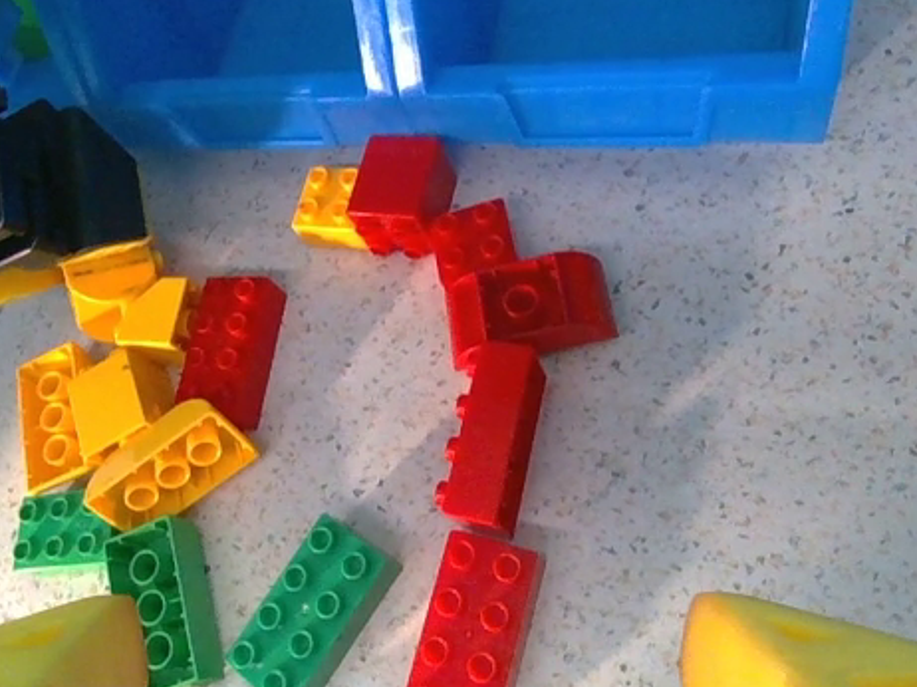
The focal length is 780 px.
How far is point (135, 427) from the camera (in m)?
0.31
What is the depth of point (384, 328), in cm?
33.0
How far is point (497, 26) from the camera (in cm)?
36.1
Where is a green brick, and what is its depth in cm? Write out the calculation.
Location: (324, 598)
Endpoints: (270, 590), (351, 644)
Size in pixels = √((351 − 270)² + (644 − 590)²) = 97 px
True size ≈ 3.5 cm
Depth = focal length × true size / size in pixels = 780 × 3.5 / 97 = 28.1 cm
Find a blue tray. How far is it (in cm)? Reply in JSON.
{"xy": [227, 2], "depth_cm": 42.0}
